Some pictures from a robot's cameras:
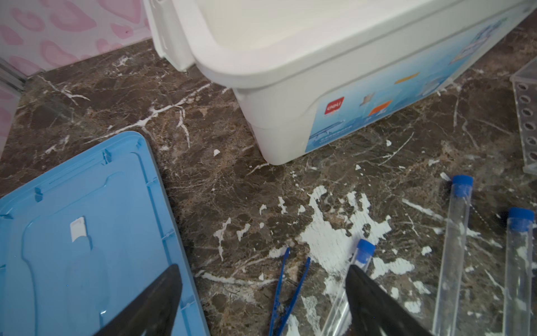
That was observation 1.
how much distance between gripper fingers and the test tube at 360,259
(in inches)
5.7 inches from the fingertips.

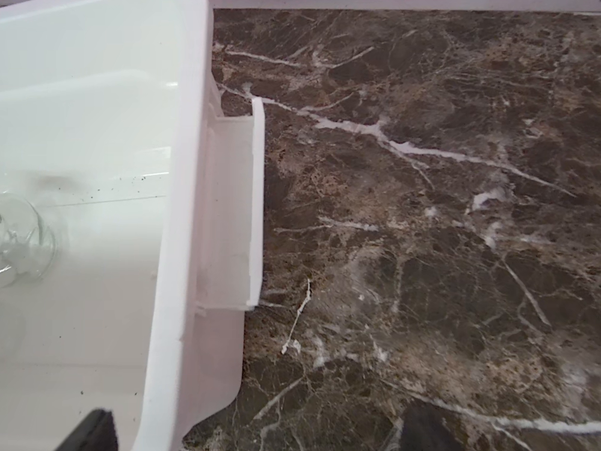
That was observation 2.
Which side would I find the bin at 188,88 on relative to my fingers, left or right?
Left.

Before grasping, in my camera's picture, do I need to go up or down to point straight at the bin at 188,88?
Should be up.

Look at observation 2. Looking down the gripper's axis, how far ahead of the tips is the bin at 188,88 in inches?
Approximately 4.9 inches.

